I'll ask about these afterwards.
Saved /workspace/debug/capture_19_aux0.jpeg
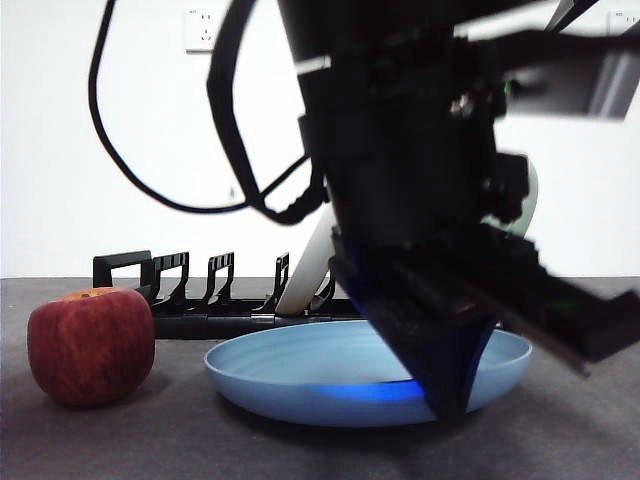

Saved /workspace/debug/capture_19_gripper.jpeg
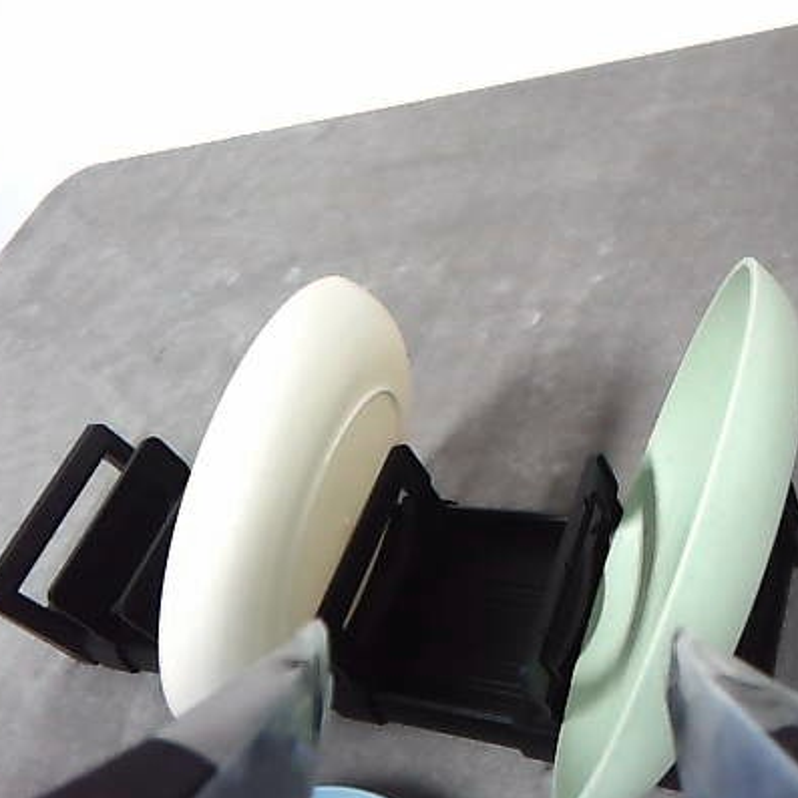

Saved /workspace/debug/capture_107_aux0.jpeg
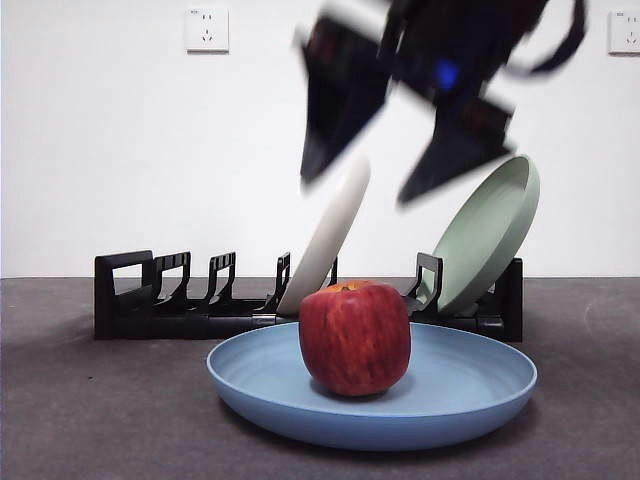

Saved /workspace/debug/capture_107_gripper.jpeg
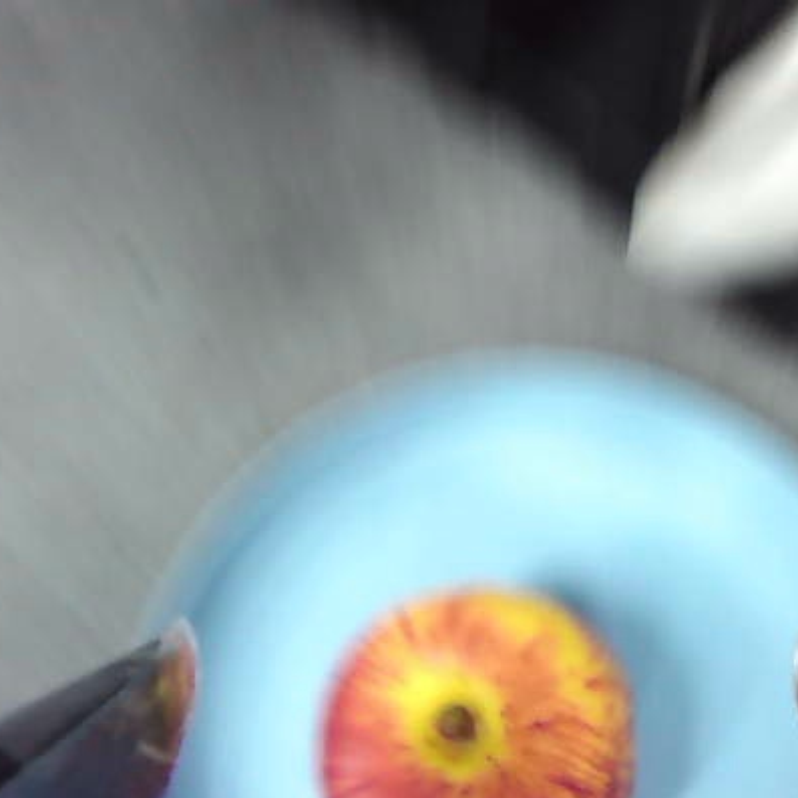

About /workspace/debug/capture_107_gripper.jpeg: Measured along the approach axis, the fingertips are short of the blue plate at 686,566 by 0.108 meters.
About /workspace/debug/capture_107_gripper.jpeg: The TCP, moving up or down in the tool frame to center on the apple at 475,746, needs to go 0.039 meters down.
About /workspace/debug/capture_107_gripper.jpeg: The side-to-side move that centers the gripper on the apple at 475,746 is 0.005 meters left.
